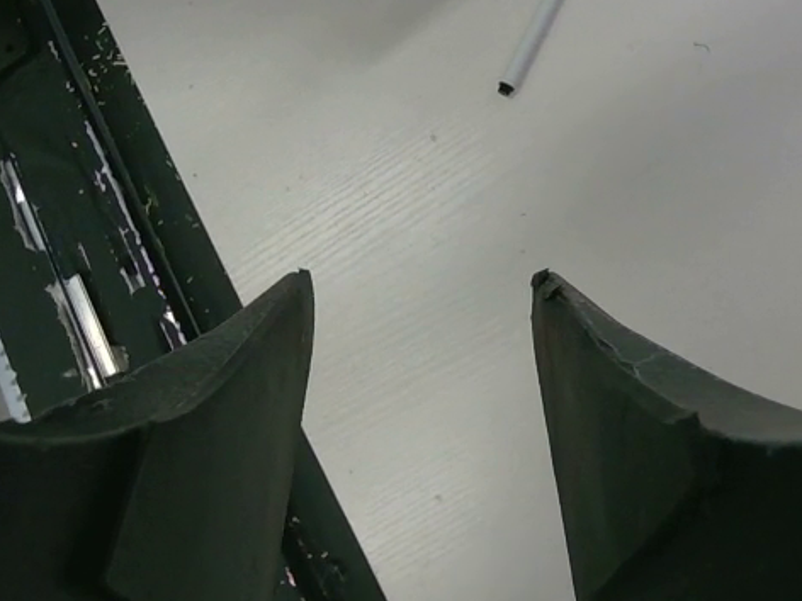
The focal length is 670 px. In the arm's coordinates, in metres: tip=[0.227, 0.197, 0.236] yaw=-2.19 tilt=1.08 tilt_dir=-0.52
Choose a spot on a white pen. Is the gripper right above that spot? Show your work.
White pen: at (541, 24)
Where the gripper would land: (504, 307)
Error right in the picture ≈ 0.027 m
Error up in the picture ≈ 0.163 m
Picture right, in the arm's axes = (cos(yaw), sin(yaw)) = (cos(-2.19), sin(-2.19)) = (-0.580, -0.814)
Picture up, in the arm's axes = (-sin(yaw), cos(yaw)) = (0.814, -0.580)
Move = error right × picture right + error up × picture up = 0.027 × (-0.580, -0.814) + 0.163 × (0.814, -0.580) = (0.117, -0.117) m
New position = tip + move = (0.227, 0.197) + (0.117, -0.117) = (0.344, 0.080) m
Length of the move = √(0.117² + (-0.117)²) = 0.165 m
Lined up (within 0.02 m)? 0.165 ≥ 0.02, so no
